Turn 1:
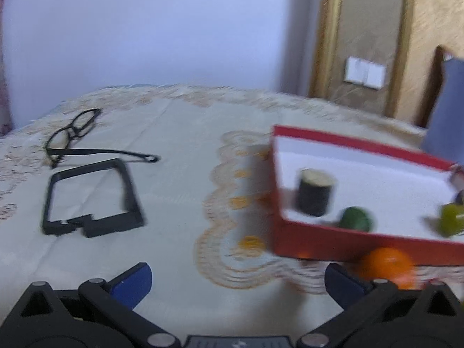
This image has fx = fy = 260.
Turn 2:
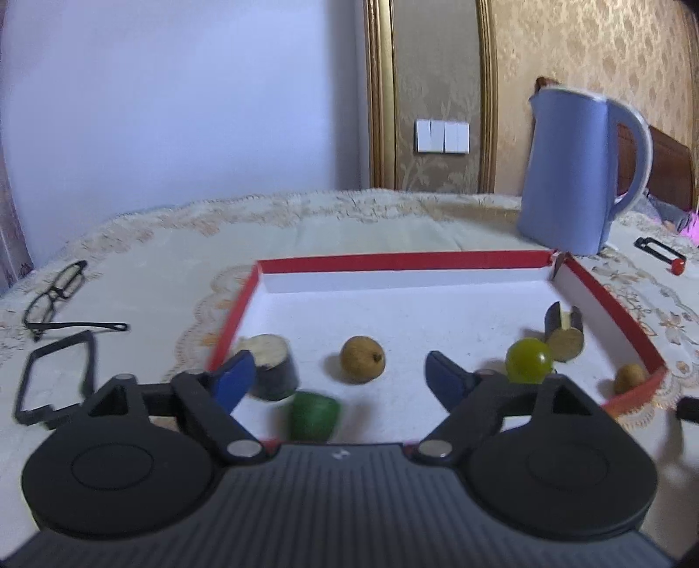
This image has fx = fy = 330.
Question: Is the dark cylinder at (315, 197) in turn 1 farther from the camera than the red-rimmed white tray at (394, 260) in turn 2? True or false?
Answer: false

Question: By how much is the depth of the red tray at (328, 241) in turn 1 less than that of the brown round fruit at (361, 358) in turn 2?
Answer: 2.5 cm

